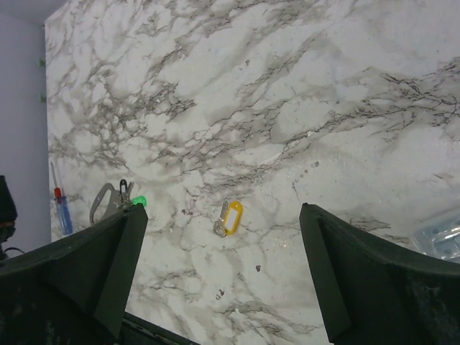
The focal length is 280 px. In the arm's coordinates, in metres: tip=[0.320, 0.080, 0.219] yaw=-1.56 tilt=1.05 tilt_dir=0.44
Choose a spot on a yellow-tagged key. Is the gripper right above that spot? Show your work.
Yellow-tagged key: at (233, 212)
Spot straight below the gripper: (336, 195)
Error right in the image: about -0.139 m
Error up in the image: about -0.023 m
Image right, in the arm's axes = (cos(yaw), sin(yaw)) = (cos(-1.56), sin(-1.56)) = (0.011, -1.000)
Image up, in the arm's axes = (-sin(yaw), cos(yaw)) = (1.000, 0.011)
Move = error right * image right + error up * image up = -0.139 * (0.011, -1.000) + (-0.023) * (1.000, 0.011) = (-0.025, 0.139) m
New position = tip + move = (0.320, 0.080) + (-0.025, 0.139) = (0.295, 0.219) m
Distance to move = sqrt((-0.025)^2 + 0.139^2) = 0.141 m
Lined up (within 0.02 m)? 0.141 >= 0.02, so no
